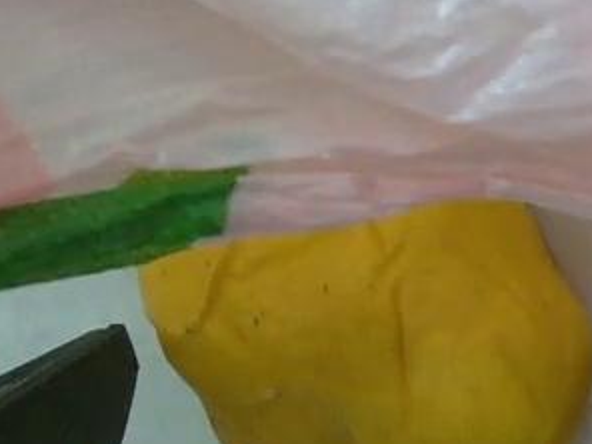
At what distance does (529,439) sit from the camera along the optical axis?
0.132m

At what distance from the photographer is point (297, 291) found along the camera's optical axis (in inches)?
5.46

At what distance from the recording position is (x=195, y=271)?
0.485 feet

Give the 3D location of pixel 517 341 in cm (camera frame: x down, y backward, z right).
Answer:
(1.9, -13.4, 3.5)

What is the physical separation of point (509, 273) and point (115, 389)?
0.223 ft

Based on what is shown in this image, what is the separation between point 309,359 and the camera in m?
0.137

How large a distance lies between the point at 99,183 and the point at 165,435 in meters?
0.061

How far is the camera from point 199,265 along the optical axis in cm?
14.8

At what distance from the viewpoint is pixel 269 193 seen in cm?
17.8

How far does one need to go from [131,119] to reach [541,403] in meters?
0.110

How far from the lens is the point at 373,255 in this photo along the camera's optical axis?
0.137 m

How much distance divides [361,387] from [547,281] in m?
0.036

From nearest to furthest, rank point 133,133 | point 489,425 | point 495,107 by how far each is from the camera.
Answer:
point 489,425
point 495,107
point 133,133

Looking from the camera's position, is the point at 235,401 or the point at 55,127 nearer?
the point at 235,401

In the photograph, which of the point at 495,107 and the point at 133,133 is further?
the point at 133,133

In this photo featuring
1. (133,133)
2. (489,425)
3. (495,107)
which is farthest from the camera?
(133,133)

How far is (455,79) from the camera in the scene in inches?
6.39

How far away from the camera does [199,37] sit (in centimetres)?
18.7

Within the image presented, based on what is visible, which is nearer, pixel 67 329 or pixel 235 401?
pixel 235 401

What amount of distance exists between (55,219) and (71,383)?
0.080 m

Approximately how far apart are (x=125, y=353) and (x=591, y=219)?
0.085 m

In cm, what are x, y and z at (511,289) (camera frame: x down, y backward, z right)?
(1.1, -13.7, 3.5)

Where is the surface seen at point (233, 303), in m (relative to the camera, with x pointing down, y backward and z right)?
(0.013, -0.142, -0.010)
